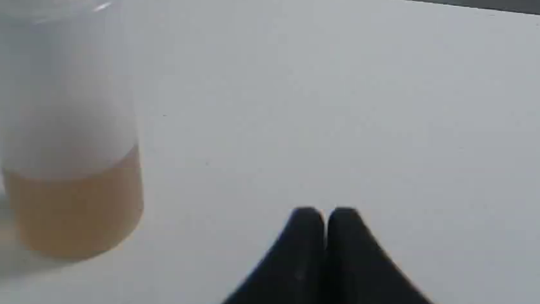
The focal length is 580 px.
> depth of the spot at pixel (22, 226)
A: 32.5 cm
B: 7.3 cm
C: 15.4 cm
A
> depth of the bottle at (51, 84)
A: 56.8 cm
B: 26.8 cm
B
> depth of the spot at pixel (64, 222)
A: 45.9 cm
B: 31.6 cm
B
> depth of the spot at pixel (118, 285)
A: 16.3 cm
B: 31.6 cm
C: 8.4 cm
B
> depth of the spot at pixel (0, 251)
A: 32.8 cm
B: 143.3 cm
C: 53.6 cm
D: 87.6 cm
A
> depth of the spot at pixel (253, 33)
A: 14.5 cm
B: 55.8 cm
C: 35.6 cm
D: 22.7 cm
B
